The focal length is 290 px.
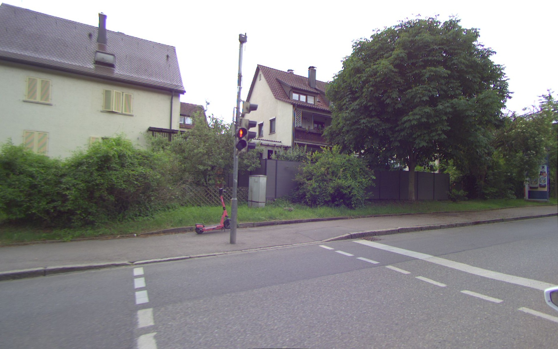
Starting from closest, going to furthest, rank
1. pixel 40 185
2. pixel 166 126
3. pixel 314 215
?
pixel 40 185, pixel 314 215, pixel 166 126

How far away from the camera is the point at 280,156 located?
1655 cm

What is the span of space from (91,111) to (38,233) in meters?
12.7

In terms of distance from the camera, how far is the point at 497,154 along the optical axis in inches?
887

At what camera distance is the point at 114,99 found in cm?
1785

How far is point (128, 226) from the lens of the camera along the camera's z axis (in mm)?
8006

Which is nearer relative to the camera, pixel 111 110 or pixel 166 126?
pixel 111 110

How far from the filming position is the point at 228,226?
7.42 metres

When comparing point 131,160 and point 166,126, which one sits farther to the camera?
point 166,126

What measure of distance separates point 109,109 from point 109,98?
0.62 m

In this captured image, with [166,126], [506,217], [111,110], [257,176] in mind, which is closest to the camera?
[257,176]

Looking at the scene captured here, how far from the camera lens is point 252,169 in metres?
14.1

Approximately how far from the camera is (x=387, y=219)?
10674 millimetres

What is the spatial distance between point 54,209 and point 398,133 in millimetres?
13392

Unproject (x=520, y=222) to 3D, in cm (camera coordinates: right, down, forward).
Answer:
(947, 175, 1133)

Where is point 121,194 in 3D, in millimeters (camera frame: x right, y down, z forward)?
(-4845, 519, 8672)

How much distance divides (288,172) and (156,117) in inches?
414

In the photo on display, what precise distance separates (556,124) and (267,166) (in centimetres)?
2768

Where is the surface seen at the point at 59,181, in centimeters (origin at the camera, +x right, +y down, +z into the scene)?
(-603, 13, 777)

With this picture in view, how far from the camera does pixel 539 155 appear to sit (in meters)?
21.4

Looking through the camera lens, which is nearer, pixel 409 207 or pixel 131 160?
pixel 131 160

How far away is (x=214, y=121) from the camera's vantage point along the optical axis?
46.6 feet

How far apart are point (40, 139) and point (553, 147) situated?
36435mm
